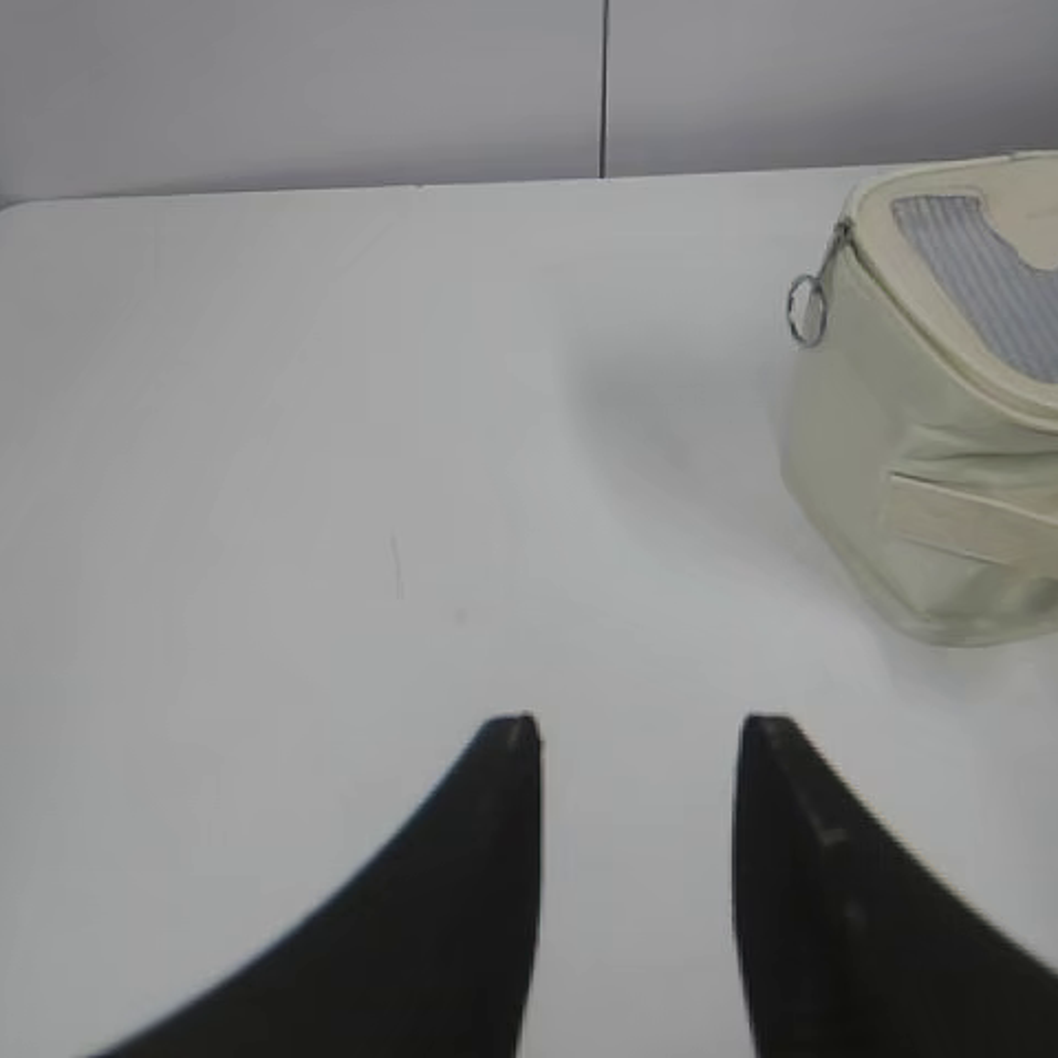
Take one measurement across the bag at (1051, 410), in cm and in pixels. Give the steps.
Actual size ≈ 18.7 cm
Edges: (1051, 155), (1051, 629)
Apparent size = 629 − 155 = 474 px
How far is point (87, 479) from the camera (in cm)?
49.5
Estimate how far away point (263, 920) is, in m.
0.355
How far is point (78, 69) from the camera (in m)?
0.618
